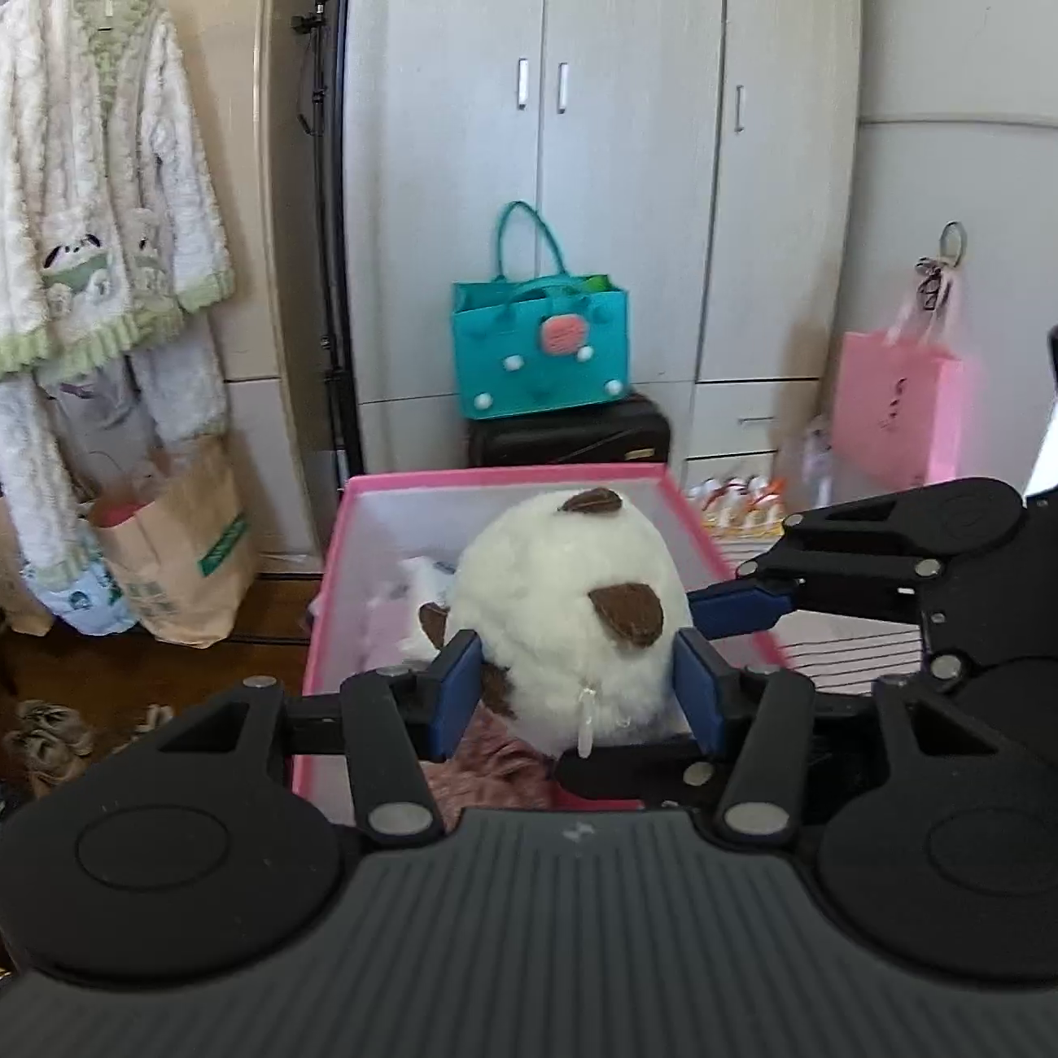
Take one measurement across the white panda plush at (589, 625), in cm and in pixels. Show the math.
Real size ≈ 6.0 cm
Opposite edges: (492, 710), (670, 556)
Apparent size = √((670 − 492)² + (710 − 556)²) = 235 px
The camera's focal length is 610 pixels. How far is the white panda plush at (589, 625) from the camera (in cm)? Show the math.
Distance from the camera = focal length × real size / apparent size = 610 × 6.0 / 235 = 15.6 cm
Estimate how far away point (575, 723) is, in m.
0.135
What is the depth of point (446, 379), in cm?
108.3
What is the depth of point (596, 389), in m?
0.989
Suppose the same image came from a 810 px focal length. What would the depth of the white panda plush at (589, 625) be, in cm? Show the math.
Distance from the camera = focal length × real size / apparent size = 810 × 6.0 / 235 = 20.7 cm
